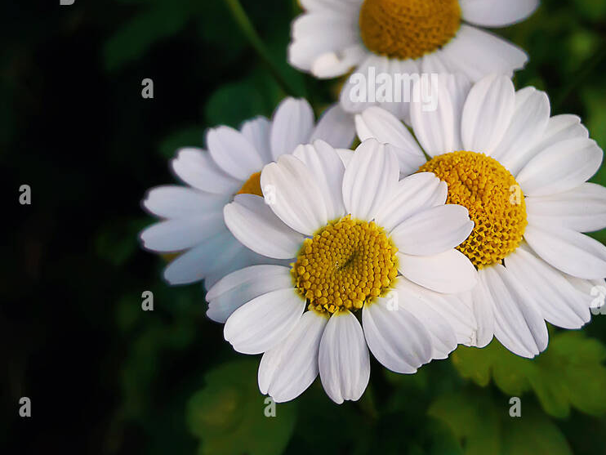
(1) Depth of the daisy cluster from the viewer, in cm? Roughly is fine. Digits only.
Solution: 11
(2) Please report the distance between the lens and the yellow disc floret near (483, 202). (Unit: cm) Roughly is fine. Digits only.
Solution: 10
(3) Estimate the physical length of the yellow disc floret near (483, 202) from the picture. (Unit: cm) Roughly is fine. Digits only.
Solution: 1
